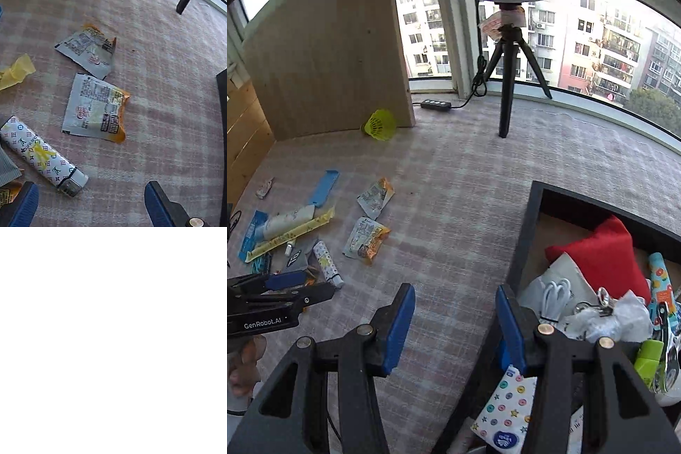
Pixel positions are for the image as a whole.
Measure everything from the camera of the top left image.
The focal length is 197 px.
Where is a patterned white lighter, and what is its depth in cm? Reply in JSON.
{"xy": [44, 157], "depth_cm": 14.8}
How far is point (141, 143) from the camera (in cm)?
18.8
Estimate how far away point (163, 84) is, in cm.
21.6
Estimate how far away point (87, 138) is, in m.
0.17
